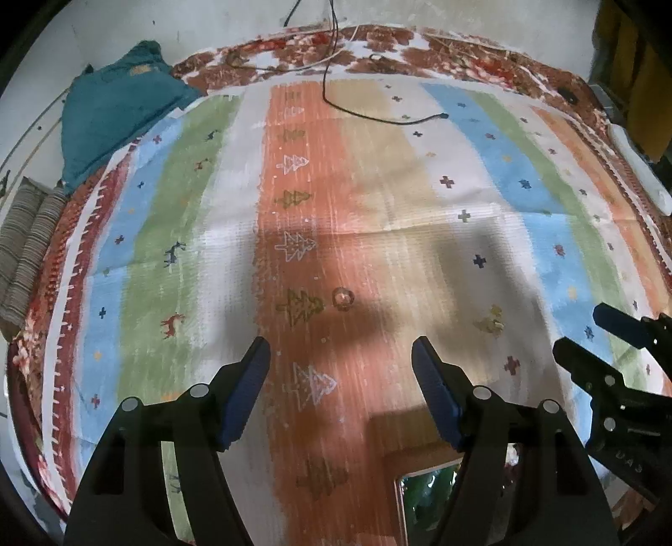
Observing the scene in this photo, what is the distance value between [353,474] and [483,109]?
0.625m

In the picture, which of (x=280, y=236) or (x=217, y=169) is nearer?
(x=280, y=236)

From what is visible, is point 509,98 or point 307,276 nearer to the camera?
point 307,276

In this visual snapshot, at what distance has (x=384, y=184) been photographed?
28.8 centimetres

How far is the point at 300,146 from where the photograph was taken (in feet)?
1.052

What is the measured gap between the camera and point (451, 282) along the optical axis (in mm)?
236

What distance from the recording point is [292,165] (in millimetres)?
304

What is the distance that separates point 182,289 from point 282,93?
1.326 feet

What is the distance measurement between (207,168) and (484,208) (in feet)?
1.222

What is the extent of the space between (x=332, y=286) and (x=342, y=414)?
11.2cm

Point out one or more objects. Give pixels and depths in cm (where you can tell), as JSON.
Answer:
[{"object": "black cable", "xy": [379, 119]}, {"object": "teal cushion", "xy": [114, 114]}, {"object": "jewelry box", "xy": [410, 445], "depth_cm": 17.2}, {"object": "striped cloth", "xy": [378, 202], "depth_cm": 27.7}, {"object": "small ring", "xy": [343, 297]}]

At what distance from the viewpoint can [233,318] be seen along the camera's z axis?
0.217 m

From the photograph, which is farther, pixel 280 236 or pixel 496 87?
pixel 496 87

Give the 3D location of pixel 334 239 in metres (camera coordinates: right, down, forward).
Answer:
(-0.005, -0.038, 0.257)

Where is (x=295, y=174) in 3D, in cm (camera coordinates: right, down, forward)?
(-5.4, -12.5, 29.7)

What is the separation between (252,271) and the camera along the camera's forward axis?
239 mm

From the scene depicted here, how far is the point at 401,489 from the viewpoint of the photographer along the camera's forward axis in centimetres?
11.2

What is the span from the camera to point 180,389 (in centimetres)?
18.8
